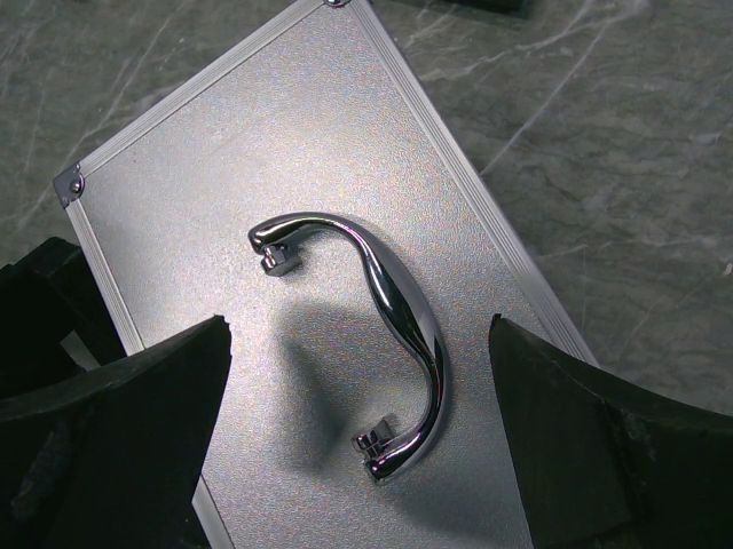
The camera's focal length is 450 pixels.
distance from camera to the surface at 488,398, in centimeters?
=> 15.3 centimeters
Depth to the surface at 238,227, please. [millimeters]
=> 177 millimeters
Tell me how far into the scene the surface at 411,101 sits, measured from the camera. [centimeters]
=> 16.5 centimeters
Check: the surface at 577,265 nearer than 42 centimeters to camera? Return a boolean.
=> True
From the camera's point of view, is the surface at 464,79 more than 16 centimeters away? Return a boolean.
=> True
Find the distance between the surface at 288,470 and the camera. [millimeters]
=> 166 millimeters
